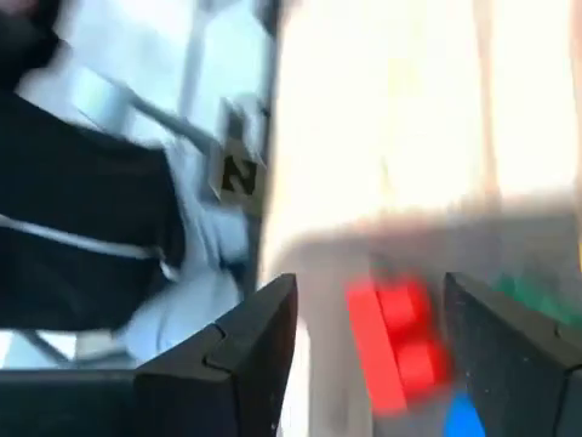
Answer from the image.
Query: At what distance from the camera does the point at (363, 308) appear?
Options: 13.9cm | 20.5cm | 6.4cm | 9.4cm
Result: 20.5cm
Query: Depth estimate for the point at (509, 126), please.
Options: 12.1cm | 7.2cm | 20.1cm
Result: 20.1cm
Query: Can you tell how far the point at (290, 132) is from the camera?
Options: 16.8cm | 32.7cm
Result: 32.7cm
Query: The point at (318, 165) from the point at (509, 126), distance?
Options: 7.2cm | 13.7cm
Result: 13.7cm
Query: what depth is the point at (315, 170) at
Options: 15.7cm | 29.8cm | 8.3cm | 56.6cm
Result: 29.8cm
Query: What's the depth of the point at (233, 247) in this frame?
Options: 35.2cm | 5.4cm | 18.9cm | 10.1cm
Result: 35.2cm
